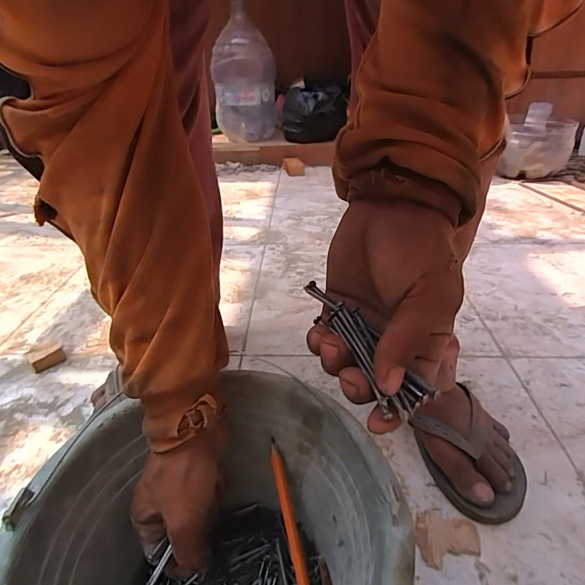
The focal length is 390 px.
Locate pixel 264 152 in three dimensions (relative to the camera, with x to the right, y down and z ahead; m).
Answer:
(-0.110, -0.552, 1.532)

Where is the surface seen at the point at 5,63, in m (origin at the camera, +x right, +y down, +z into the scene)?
(-0.147, -0.117, 0.198)

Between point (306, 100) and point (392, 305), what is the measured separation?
1472 millimetres

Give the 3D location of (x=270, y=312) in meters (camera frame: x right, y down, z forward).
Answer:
(-0.040, 0.036, 0.695)

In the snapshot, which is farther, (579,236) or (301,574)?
(579,236)

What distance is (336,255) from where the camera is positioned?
24.7 centimetres

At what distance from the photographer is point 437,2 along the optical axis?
209 millimetres

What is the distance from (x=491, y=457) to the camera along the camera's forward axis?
1.333ft

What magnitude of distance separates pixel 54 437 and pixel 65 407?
0.162 feet

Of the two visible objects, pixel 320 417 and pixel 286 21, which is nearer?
pixel 320 417

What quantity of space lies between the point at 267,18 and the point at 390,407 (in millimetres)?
1978

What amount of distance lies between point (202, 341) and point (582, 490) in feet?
1.418

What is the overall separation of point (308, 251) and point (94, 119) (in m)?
0.727

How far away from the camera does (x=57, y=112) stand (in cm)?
21.3

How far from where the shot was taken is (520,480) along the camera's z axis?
1.315 feet

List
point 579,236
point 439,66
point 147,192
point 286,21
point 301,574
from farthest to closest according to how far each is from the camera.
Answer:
point 286,21, point 579,236, point 301,574, point 147,192, point 439,66

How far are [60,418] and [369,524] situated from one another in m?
0.437

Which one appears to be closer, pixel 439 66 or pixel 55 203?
pixel 439 66

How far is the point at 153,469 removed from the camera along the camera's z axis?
277mm

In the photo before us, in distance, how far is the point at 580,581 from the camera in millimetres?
341

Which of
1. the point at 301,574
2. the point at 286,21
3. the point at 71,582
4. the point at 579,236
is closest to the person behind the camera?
the point at 71,582

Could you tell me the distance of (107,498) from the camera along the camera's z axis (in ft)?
0.991

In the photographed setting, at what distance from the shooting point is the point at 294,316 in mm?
688
